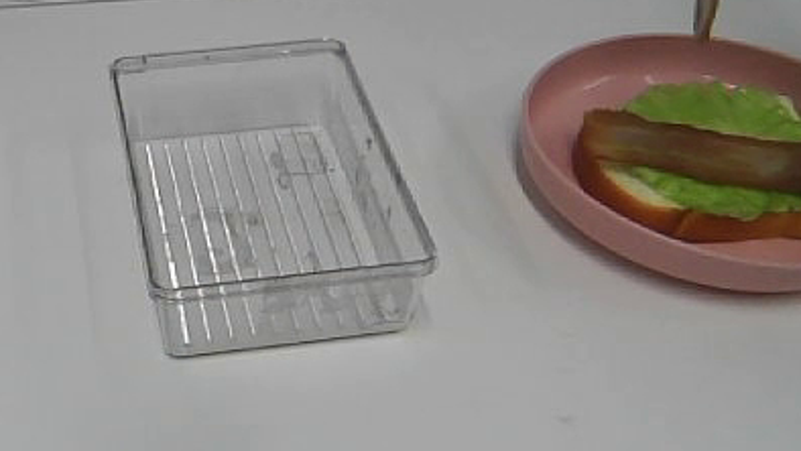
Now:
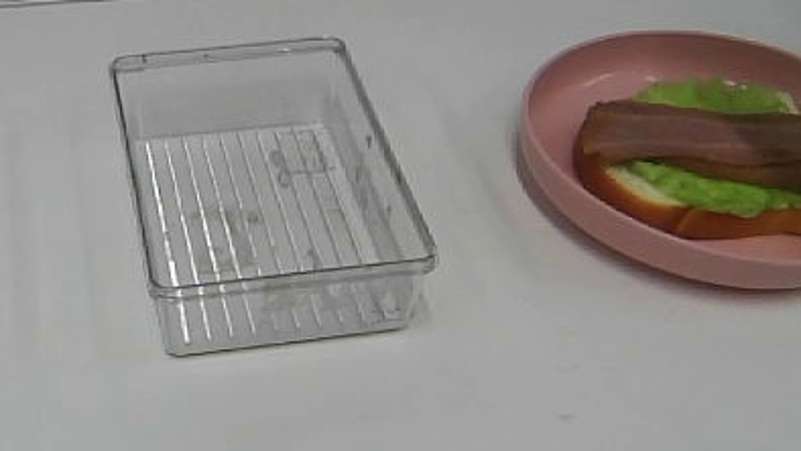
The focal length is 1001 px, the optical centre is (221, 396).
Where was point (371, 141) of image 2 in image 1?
[370, 143]
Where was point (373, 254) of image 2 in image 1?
[372, 256]
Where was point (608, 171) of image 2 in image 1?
[607, 174]
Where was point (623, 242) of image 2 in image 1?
[622, 245]
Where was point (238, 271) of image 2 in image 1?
[238, 272]
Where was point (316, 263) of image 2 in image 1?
[315, 264]
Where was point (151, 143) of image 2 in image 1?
[151, 144]
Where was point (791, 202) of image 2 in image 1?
[790, 205]
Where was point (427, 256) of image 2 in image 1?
[427, 258]
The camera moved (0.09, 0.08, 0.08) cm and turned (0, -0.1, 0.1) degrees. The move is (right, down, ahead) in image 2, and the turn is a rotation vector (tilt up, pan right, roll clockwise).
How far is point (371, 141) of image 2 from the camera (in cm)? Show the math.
Same point in image 1: (370, 143)
Lens distortion: small
Without the rotation = (370, 143) rotated by (0, 0.1, -0.1) degrees = (371, 143)
Shift in y = 143 - 141 = 2 px, too small to triangulate
Estimated depth ≈ 52.9 cm
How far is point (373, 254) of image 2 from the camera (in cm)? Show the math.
Same point in image 1: (372, 256)
Lens distortion: small
Without the rotation = (372, 256) rotated by (0, 0.1, -0.1) degrees = (374, 256)
Shift in y = 256 - 254 = 2 px, too small to triangulate
Estimated depth ≈ 52.8 cm
